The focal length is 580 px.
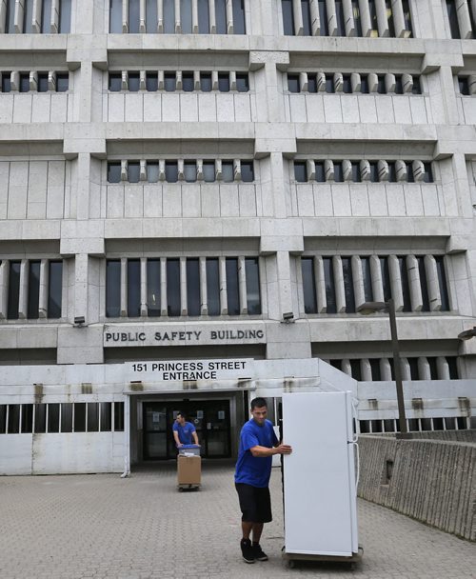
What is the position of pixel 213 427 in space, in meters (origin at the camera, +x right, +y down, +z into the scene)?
(-0.96, 5.47, 23.11)

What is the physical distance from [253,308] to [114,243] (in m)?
6.33

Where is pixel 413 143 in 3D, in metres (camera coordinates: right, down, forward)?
(7.79, -6.48, 25.80)

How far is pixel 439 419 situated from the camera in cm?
2178

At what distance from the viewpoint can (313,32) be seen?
2644cm

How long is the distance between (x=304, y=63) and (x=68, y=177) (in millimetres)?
11667

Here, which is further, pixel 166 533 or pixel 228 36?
pixel 228 36

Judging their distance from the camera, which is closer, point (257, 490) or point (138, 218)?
point (257, 490)

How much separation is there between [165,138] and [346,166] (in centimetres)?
789

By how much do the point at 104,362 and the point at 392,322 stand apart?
1248 centimetres

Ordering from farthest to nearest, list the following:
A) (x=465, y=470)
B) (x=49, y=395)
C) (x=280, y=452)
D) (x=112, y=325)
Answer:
1. (x=112, y=325)
2. (x=49, y=395)
3. (x=465, y=470)
4. (x=280, y=452)

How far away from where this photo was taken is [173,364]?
18.8m

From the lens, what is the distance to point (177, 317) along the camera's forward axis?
23688 millimetres

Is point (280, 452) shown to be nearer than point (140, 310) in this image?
Yes

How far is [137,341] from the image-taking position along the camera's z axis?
22812 millimetres

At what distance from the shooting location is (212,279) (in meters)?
24.4

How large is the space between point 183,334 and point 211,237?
4182 millimetres

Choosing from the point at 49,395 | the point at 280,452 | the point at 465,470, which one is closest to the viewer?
the point at 280,452

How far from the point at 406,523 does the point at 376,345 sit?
15993 millimetres

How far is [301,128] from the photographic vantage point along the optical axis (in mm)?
25062

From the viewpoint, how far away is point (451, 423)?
845 inches

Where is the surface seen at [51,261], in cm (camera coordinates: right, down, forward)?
(-777, -117, 2428)

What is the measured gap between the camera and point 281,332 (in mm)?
23250
